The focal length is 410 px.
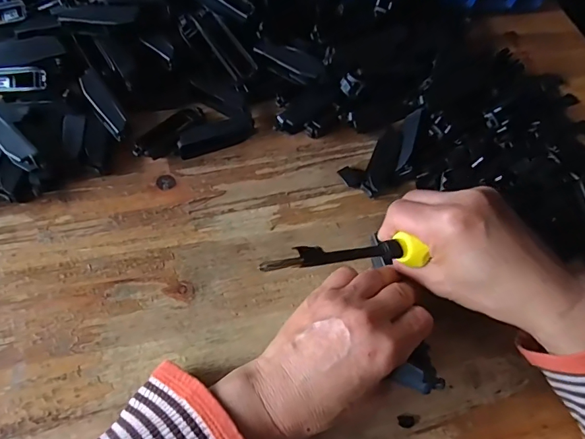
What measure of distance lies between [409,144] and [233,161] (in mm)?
156

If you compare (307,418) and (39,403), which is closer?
(307,418)

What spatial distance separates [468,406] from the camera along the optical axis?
0.939 feet

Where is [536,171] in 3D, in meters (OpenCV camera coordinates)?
(0.218, -0.042, 0.384)

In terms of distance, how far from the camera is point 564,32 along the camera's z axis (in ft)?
1.652

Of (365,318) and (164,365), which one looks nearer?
(365,318)

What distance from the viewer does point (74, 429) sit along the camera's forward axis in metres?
0.246

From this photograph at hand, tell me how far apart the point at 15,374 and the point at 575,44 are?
2.077 feet

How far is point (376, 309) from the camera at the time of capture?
0.240 meters

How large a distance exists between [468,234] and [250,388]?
0.495ft

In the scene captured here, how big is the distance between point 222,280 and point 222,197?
7.6 cm

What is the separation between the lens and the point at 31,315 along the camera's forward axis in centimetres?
27.6

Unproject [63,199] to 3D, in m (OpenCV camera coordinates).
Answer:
(-0.185, -0.016, 0.322)

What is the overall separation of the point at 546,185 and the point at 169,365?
0.349 m

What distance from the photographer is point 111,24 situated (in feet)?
1.150

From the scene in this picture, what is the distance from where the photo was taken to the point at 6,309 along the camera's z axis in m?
0.276

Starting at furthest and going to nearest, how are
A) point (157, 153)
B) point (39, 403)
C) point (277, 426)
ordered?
1. point (157, 153)
2. point (39, 403)
3. point (277, 426)

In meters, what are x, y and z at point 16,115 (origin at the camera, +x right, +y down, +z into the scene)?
(-0.231, -0.087, 0.335)

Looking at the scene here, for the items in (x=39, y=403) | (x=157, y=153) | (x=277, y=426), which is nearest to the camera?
(x=277, y=426)

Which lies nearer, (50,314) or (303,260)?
(303,260)

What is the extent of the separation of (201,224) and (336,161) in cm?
13.5

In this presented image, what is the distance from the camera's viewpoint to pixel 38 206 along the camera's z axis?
1.033 feet

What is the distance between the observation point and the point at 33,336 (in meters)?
0.268
